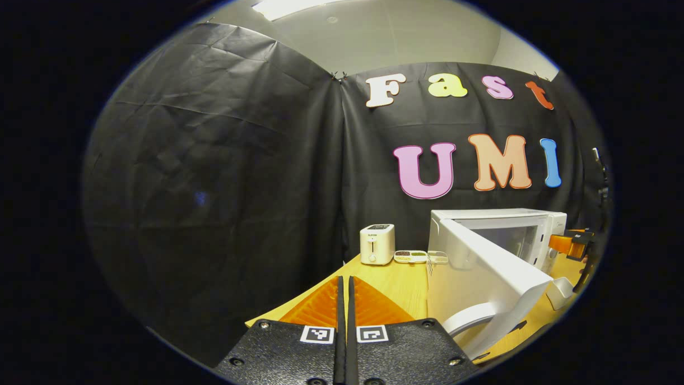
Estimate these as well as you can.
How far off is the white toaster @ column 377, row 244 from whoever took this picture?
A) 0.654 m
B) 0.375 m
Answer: A
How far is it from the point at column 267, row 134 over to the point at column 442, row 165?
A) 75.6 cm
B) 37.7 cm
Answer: A
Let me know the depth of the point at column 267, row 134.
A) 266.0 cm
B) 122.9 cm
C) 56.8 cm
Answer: C
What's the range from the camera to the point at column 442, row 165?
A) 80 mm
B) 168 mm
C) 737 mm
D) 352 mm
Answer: C
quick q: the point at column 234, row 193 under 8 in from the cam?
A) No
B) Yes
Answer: A
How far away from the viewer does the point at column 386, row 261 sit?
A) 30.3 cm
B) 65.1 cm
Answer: B
